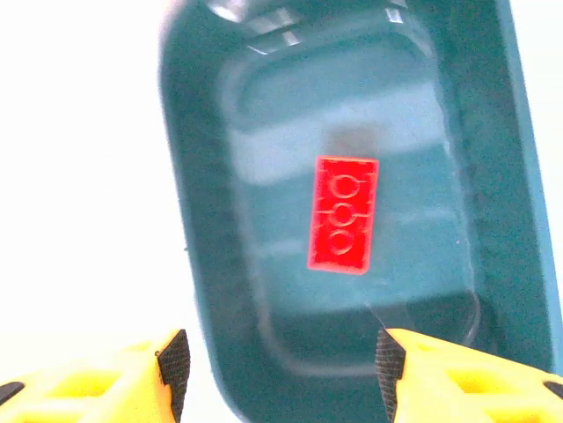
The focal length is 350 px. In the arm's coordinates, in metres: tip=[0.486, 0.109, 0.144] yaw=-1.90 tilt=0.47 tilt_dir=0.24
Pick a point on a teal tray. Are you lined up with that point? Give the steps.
Teal tray: pixel (274, 85)
Where the gripper would land: (333, 265)
Gap right in the picture ≈ -0.041 m
Gap up in the picture ≈ 0.111 m
Picture right, in the arm's axes = (cos(yaw), sin(yaw)) = (cos(-1.90), sin(-1.90)) = (-0.323, -0.946)
Picture up, in the arm's axes = (-sin(yaw), cos(yaw)) = (0.946, -0.323)
Move = gap right × picture right + gap up × picture up = -0.041 × (-0.323, -0.946) + 0.111 × (0.946, -0.323) = (0.118, 0.003) m
Goal = tip + move = (0.486, 0.109) + (0.118, 0.003) = (0.604, 0.112) m
Distance to move = √(0.118² + 0.003²) = 0.118 m
Lined up (within 0.02 m)? 0.118 ≥ 0.02, so no
